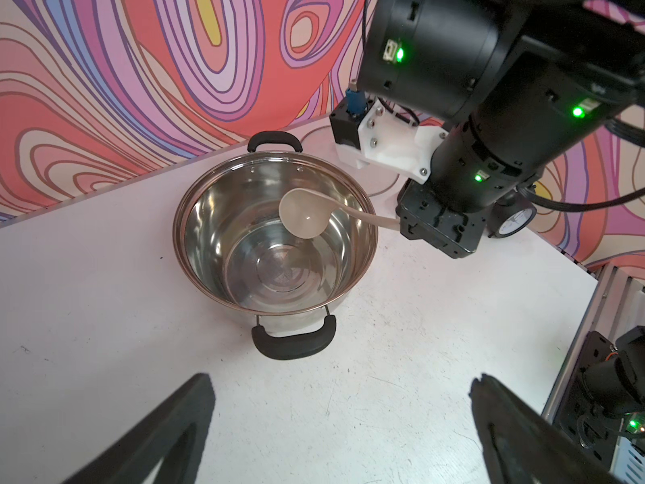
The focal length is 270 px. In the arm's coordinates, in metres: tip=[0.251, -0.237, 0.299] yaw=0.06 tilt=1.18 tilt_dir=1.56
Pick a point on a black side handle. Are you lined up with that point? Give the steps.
Black side handle: at (294, 347)
Going straight down, the gripper lands at: (302, 453)
Error right in the image ≈ -0.021 m
Error up in the image ≈ 0.069 m
Image right, in the arm's axes = (cos(yaw), sin(yaw)) = (cos(0.06), sin(0.06)) = (0.998, 0.060)
Image up, in the arm's axes = (-sin(yaw), cos(yaw)) = (-0.060, 0.998)
Move = error right × image right + error up × image up = -0.021 × (0.998, 0.060) + 0.069 × (-0.060, 0.998) = (-0.025, 0.068) m
Goal = tip + move = (0.251, -0.237) + (-0.025, 0.068) = (0.226, -0.169) m
Length of the move = √((-0.025)² + 0.068²) = 0.072 m
Lined up (within 0.02 m)? 0.072 ≥ 0.02, so no
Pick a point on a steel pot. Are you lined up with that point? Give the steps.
Steel pot: at (278, 278)
Going straight down, the gripper lands at: (302, 453)
Error right in the image ≈ -0.058 m
Error up in the image ≈ 0.211 m
Image right, in the arm's axes = (cos(yaw), sin(yaw)) = (cos(0.06), sin(0.06)) = (0.998, 0.060)
Image up, in the arm's axes = (-sin(yaw), cos(yaw)) = (-0.060, 0.998)
Move = error right × image right + error up × image up = -0.058 × (0.998, 0.060) + 0.211 × (-0.060, 0.998) = (-0.071, 0.207) m
Goal = tip + move = (0.251, -0.237) + (-0.071, 0.207) = (0.180, -0.030) m
Length of the move = √((-0.071)² + 0.207²) = 0.219 m
Lined up (within 0.02 m)? 0.219 ≥ 0.02, so no
